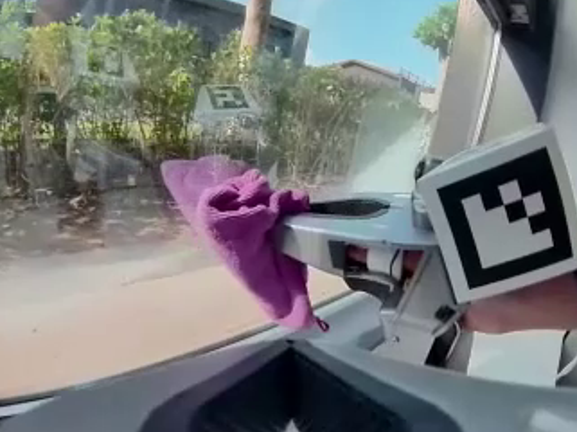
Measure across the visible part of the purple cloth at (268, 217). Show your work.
Physical size ≈ 7.8 cm
Edges: (222, 259), (298, 190)
Size in pixels = sqrt((298 - 222)^2 + (259 - 190)^2) = 103 px
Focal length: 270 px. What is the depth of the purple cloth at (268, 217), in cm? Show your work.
Distance from the camera = focal length * physical size / size in pixels = 270 * 7.8 / 103 = 20.4 cm
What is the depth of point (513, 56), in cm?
45.1
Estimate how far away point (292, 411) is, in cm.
9.9
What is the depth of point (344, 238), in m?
0.158
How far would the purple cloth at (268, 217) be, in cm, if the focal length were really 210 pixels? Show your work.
Distance from the camera = focal length * physical size / size in pixels = 210 * 7.8 / 103 = 15.9 cm
